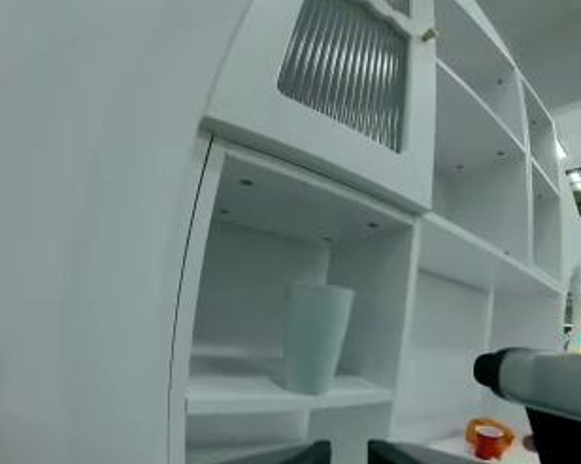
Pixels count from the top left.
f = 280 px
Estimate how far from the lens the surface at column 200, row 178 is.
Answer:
26.5 cm
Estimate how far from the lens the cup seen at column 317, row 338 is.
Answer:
27.9 cm
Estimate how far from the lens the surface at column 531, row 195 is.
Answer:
56.4 cm
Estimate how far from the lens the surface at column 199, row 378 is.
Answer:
30.1 cm
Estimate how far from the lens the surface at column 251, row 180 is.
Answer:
32.6 cm
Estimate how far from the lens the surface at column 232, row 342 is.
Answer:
46.7 cm
